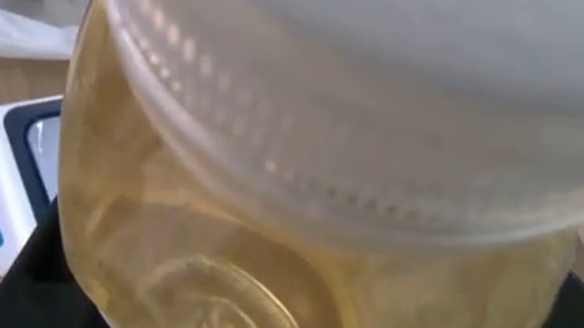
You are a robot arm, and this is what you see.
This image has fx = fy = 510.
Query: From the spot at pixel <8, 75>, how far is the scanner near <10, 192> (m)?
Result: 0.118m.
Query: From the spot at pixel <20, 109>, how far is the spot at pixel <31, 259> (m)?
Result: 0.222m.
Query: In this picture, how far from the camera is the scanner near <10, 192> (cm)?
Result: 24.7cm.
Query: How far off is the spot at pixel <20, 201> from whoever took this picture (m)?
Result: 0.249m.
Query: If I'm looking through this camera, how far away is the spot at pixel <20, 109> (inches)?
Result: 10.6in.
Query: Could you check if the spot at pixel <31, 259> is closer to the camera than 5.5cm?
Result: No.
